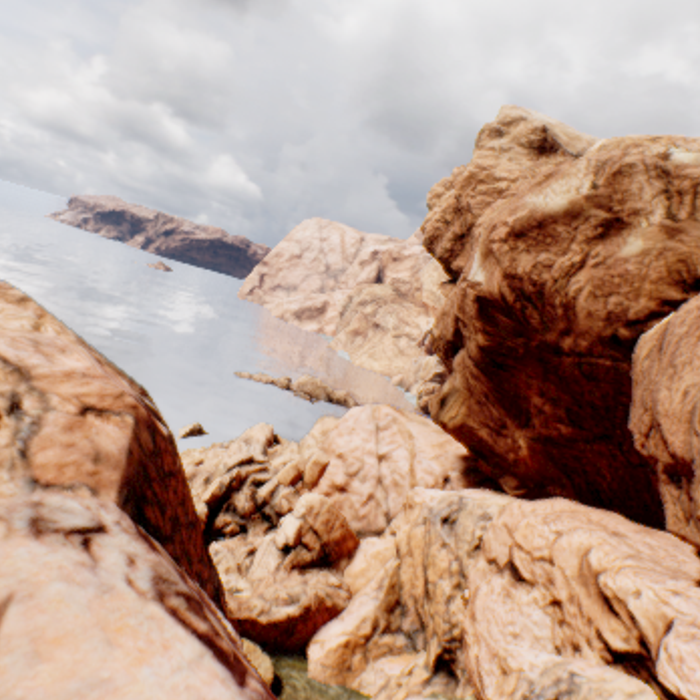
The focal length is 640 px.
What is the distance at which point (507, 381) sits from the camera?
1138 inches

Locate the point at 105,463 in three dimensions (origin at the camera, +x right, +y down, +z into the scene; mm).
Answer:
(-4477, 1998, 11758)

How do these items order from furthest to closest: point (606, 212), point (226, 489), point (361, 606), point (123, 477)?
point (226, 489) → point (361, 606) → point (606, 212) → point (123, 477)

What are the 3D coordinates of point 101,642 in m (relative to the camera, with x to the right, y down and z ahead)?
(-3.27, 3.70, 8.78)

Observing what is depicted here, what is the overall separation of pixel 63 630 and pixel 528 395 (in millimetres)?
22867

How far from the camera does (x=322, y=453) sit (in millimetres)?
42612

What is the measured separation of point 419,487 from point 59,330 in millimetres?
24503

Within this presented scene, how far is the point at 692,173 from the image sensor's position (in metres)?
22.2

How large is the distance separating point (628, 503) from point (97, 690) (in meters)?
24.3

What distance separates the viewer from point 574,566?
23.8m

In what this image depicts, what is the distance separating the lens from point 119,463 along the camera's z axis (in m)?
12.0

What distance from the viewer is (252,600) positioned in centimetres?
3313

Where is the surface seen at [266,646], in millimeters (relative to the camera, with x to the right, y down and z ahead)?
(-4154, 13470, 32608)

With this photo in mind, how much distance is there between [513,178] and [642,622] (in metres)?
53.3

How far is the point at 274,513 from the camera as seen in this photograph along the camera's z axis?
4158 centimetres

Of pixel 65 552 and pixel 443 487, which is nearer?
pixel 65 552

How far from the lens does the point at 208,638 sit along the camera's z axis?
32.6 ft

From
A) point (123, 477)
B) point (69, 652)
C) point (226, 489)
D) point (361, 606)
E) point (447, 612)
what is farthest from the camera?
point (226, 489)

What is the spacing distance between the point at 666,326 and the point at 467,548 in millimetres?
14245

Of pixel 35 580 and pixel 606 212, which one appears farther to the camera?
pixel 606 212

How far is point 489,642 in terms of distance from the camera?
82.6ft

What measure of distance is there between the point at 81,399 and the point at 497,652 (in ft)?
59.9

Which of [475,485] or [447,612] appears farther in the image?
[475,485]
